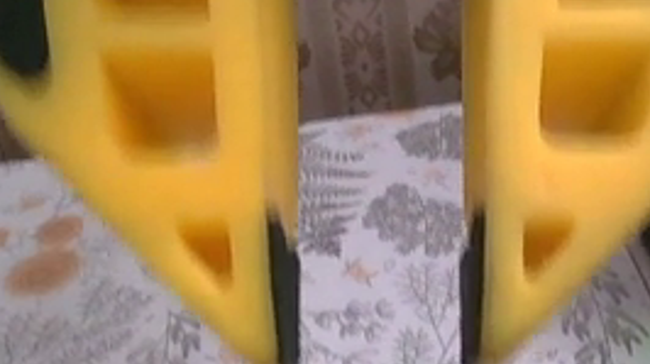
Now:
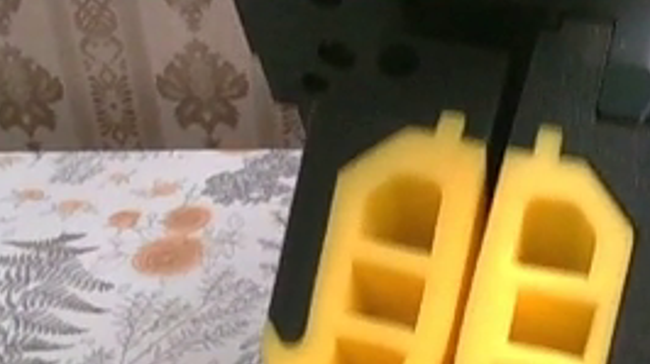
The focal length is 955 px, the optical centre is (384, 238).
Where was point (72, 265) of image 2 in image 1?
out of view
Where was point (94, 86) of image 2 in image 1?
out of view
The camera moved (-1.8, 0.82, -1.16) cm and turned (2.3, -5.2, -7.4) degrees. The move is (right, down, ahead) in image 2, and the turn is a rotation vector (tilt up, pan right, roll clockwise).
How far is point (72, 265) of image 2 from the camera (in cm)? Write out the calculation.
Same point in image 1: out of view, so can't triangulate
Depth ≈ 53.7 cm
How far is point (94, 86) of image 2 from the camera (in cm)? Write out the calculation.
Same point in image 1: out of view, so can't triangulate
Depth ≈ 70.1 cm
